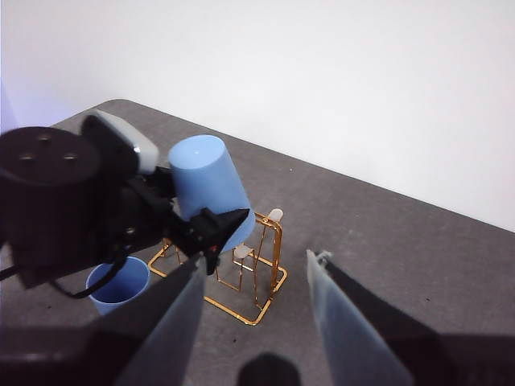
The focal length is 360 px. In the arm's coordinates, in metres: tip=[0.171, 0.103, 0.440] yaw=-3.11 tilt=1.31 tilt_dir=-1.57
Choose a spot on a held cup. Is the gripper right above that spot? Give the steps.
Held cup: at (205, 189)
Going straight down, the gripper lands: below the image
Error right in the image ≈ -0.041 m
Error up in the image ≈ 0.178 m
Image right, in the arm's axes = (cos(yaw), sin(yaw)) = (cos(-3.11), sin(-3.11)) = (-1.000, -0.032)
Image up, in the arm's axes = (-sin(yaw), cos(yaw)) = (0.032, -1.000)
Move = error right * image right + error up * image up = -0.041 * (-1.000, -0.032) + 0.178 * (0.032, -1.000) = (0.047, -0.177) m
Target = tip + move = (0.171, 0.103) + (0.047, -0.177) = (0.218, -0.074) m
Length of the move = sqrt(0.047^2 + (-0.177)^2) = 0.183 m
Lined up (within 0.02 m)? 0.183 >= 0.02, so no
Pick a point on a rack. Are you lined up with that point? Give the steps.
Rack: at (278, 256)
Going straight down, the gripper lands: below the image
Error right in the image ≈ 0.056 m
Error up in the image ≈ 0.304 m
Image right, in the arm's axes = (cos(yaw), sin(yaw)) = (cos(-3.11), sin(-3.11)) = (-1.000, -0.032)
Image up, in the arm's axes = (-sin(yaw), cos(yaw)) = (0.032, -1.000)
Move = error right * image right + error up * image up = 0.056 * (-1.000, -0.032) + 0.304 * (0.032, -1.000) = (-0.046, -0.306) m
Target = tip + move = (0.171, 0.103) + (-0.046, -0.306) = (0.125, -0.203) m
Length of the move = sqrt((-0.046)^2 + (-0.306)^2) = 0.309 m
Lined up (within 0.02 m)? 0.309 >= 0.02, so no
